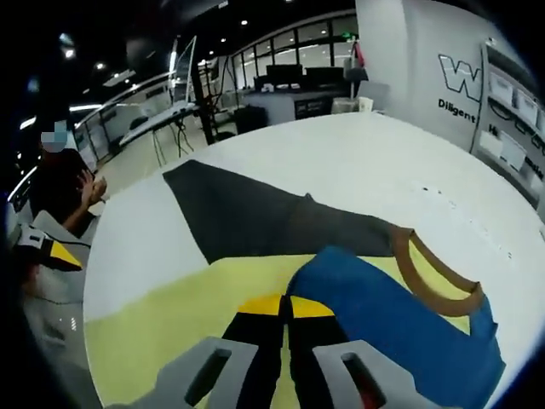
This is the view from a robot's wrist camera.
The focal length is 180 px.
Q: Camera distance of point (205,331)?
A: Looks like 4.8 inches.
Q: For this image, determine the depth of the blue garment @ (400,328).
A: The blue garment @ (400,328) sits about 4.0 inches away.
Q: i need the depth for point (237,203)
A: Estimated at 9.6 inches.
Q: Depth of point (363,233) from the viewer?
A: That's 7.3 inches.
Q: Point (381,348) vs point (238,148), which is nearer the lens?
A: Point (381,348), it seems.
Q: Work out how far point (177,351) is from the camera's viewpoint.
A: It's about 4.1 inches away.
